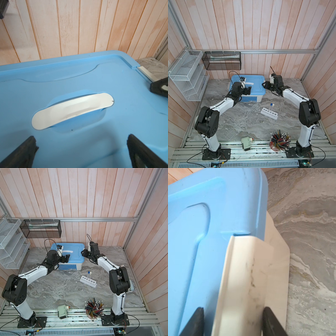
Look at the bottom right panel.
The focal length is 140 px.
Operator: Can you measure the blue lid at (171, 241) to the white latch at (244, 277)?
[1] 10 cm
[2] 6 cm
Robot: 1
Operator: Can you measure the spot at (233, 219) to the spot at (302, 329)?
[1] 56 cm
[2] 34 cm
[3] 94 cm
[4] 20 cm
Robot: 4
Operator: Can you measure the spot at (237, 270) to the spot at (309, 323)?
[1] 9 cm
[2] 19 cm
[3] 40 cm
[4] 84 cm
Robot: 2
Operator: Can you measure the spot at (185, 215) to the spot at (244, 261)?
[1] 14 cm
[2] 7 cm
[3] 10 cm
[4] 20 cm
Robot: 3
Operator: Which one's nearer, the blue lid at (171, 241) or the spot at (233, 219)?
[1] the spot at (233, 219)
[2] the blue lid at (171, 241)
Robot: 1
